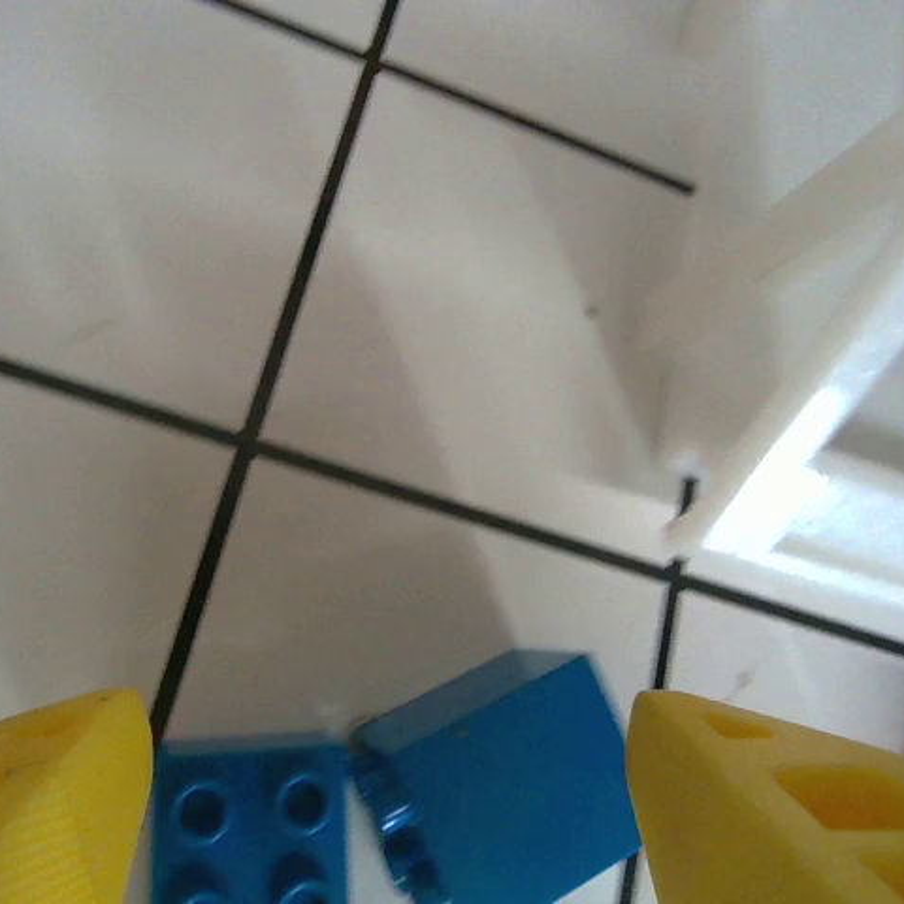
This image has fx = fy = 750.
Relative move from jaws to the blue lego at pixel (494, 790)? Reply in plain English.
Roughly 0.017 m right, 0.027 m down and 0.013 m forward.

